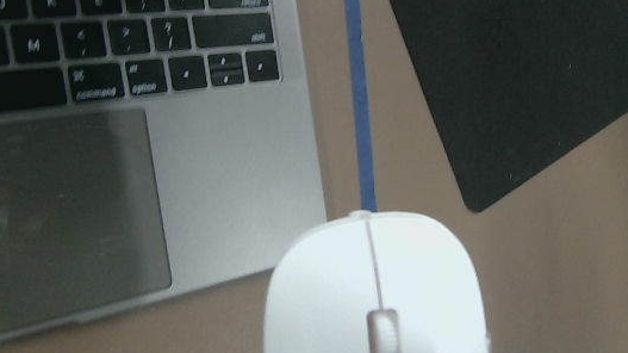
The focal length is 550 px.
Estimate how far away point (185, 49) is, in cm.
26.9
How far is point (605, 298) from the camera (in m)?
0.419
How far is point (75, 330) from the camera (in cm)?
25.3
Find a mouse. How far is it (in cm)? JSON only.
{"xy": [377, 338], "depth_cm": 13.5}
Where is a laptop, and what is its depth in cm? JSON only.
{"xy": [141, 165], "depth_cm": 26.1}
